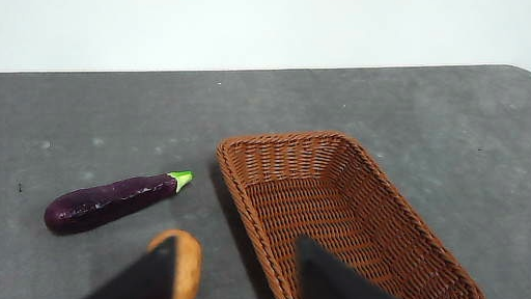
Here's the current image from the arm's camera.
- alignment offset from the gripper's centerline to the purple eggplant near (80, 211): left by 16.1 cm, then down by 15.2 cm
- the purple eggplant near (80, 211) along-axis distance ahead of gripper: 32.0 cm
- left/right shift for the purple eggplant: left by 16.1 cm
